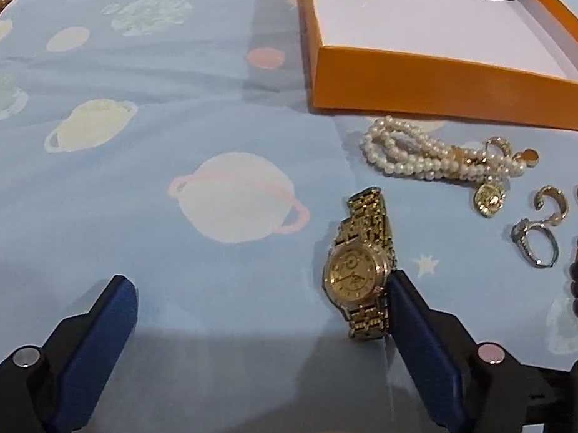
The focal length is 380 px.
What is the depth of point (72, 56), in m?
0.201
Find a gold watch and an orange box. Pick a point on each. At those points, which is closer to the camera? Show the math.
Gold watch: pixel (361, 262), depth ~ 11.6 cm
Orange box: pixel (544, 62), depth ~ 20.0 cm
Compare the depths: 11.6 < 20.0
Answer: gold watch
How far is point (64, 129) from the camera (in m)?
0.165
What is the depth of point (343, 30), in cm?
20.8
